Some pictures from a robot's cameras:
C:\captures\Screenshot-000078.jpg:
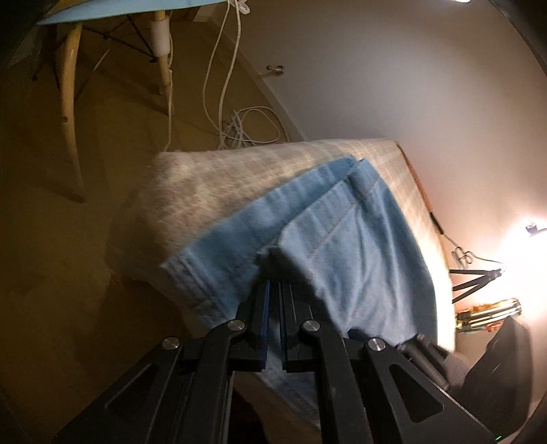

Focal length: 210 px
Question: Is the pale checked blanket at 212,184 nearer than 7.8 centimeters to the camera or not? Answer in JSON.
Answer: {"answer": false}

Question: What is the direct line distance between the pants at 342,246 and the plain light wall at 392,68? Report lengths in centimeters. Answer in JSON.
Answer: {"answer_cm": 63.6}

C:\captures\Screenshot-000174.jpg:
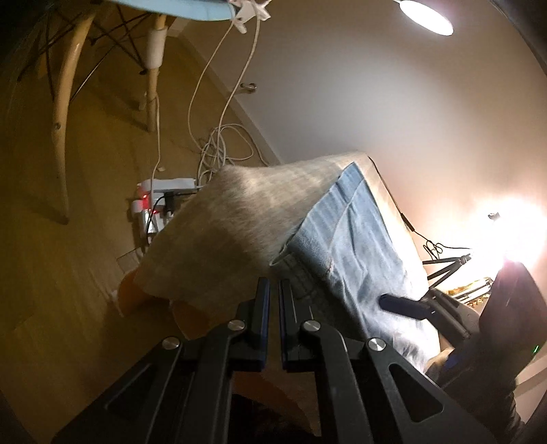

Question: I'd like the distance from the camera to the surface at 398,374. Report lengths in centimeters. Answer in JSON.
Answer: {"answer_cm": 5.2}

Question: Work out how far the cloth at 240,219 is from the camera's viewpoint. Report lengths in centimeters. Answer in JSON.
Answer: {"answer_cm": 14.0}

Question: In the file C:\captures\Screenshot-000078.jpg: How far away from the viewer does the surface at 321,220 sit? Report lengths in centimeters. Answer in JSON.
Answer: {"answer_cm": 17.5}

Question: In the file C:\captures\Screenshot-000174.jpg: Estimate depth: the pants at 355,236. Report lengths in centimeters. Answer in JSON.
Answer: {"answer_cm": 21.6}

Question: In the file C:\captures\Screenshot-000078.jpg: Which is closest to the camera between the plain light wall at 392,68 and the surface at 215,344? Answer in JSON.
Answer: {"answer": "surface at 215,344"}

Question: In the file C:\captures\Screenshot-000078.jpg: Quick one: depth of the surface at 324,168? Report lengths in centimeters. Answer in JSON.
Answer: {"answer_cm": 21.0}

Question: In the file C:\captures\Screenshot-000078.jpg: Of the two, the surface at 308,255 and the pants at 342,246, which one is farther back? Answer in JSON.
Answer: {"answer": "pants at 342,246"}

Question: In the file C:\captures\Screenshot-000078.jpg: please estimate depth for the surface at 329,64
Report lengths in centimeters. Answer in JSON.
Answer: {"answer_cm": 54.8}

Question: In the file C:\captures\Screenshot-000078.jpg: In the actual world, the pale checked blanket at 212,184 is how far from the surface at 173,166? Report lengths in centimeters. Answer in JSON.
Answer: {"answer_cm": 3.2}

